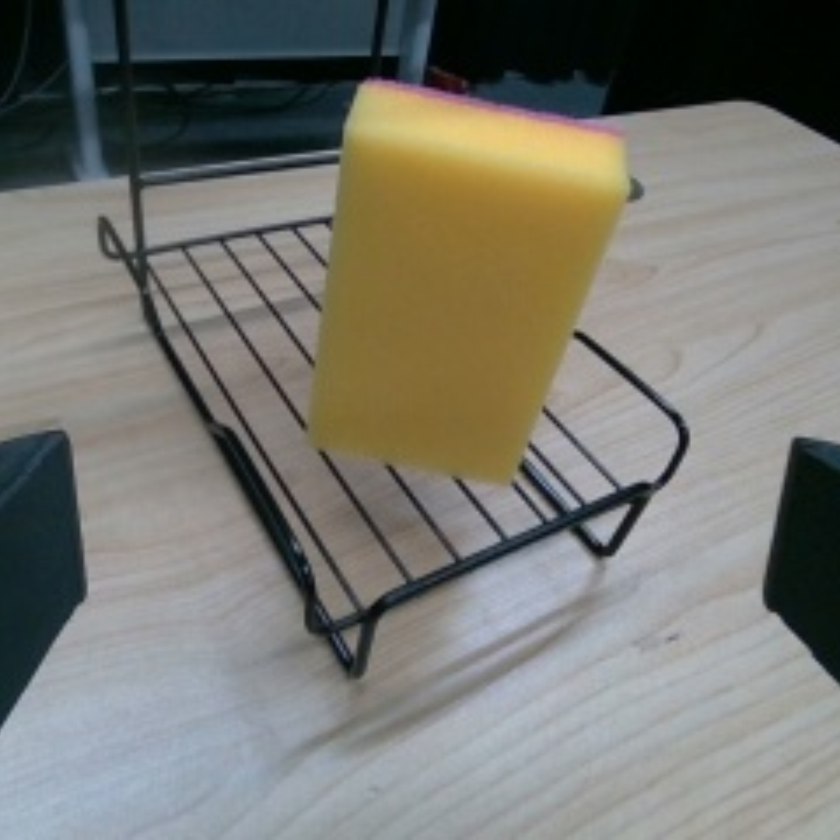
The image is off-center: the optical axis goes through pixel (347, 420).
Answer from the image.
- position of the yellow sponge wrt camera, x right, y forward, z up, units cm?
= [3.3, 18.0, 5.6]
